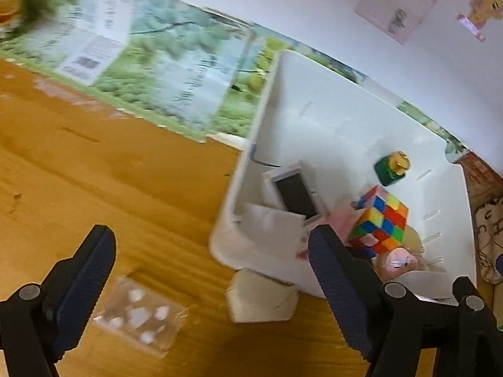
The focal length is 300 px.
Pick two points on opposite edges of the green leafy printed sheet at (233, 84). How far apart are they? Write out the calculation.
Physical span ~ 13.8 cm
Edge pixels: (218, 133), (253, 23)
Span in the image = sqrt((253 - 218)**2 + (133 - 23)**2) = 115 px
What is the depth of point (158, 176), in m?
0.31
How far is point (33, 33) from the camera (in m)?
0.38
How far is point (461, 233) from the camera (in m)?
0.28
